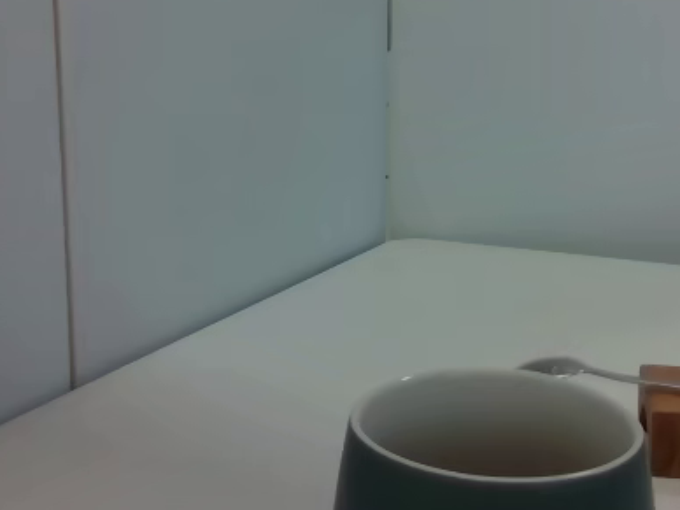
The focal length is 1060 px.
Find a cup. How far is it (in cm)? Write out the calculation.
Pixel: (493, 495)
Edge pixels: (337, 494), (651, 494)
Apparent size = 651 − 337 = 314 px
Actual size ≈ 7.8 cm
Distance = focal length × actual size ÷ apparent size = 1060 × 7.8 ÷ 314 = 26.3 cm
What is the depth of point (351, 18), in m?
0.807
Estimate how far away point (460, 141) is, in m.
0.869
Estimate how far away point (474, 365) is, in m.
0.586
